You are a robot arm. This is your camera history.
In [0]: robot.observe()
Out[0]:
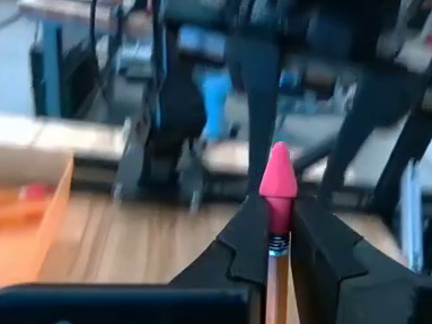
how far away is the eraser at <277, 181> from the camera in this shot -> About 9.7 centimeters
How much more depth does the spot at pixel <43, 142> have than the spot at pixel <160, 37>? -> About 17.7 centimeters
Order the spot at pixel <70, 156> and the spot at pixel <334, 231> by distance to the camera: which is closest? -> The spot at pixel <334, 231>
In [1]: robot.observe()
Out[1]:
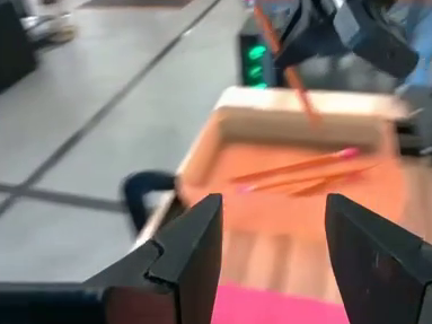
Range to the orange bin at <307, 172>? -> About 51.9 centimeters
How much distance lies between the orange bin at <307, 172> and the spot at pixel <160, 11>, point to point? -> About 468.7 centimeters
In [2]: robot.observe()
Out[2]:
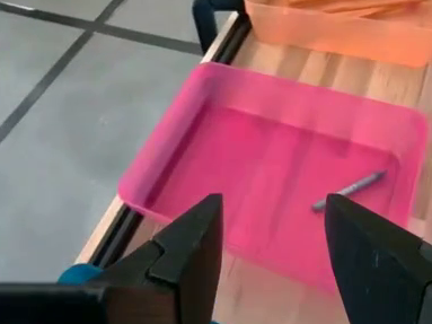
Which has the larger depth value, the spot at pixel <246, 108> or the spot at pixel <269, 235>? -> The spot at pixel <246, 108>
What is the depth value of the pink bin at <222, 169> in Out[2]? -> About 42.1 centimeters
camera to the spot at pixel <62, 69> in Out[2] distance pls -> About 206.0 centimeters
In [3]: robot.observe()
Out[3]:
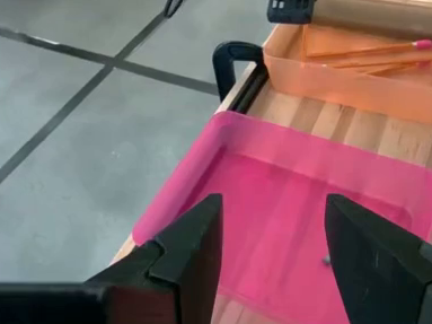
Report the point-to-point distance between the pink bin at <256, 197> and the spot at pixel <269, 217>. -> About 3.1 centimeters
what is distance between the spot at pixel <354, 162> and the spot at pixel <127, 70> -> About 204.1 centimeters
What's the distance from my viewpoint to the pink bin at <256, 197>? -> About 43.7 centimeters
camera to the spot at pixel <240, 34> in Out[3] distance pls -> About 225.1 centimeters
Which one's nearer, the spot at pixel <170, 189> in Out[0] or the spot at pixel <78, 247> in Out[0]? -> The spot at pixel <78, 247> in Out[0]
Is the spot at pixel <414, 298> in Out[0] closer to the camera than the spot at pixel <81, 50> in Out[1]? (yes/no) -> Yes
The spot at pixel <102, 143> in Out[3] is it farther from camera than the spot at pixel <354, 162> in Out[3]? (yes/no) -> Yes
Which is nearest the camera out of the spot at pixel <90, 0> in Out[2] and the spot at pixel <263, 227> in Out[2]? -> The spot at pixel <263, 227> in Out[2]
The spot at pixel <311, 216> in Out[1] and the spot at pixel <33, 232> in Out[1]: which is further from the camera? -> The spot at pixel <33, 232> in Out[1]
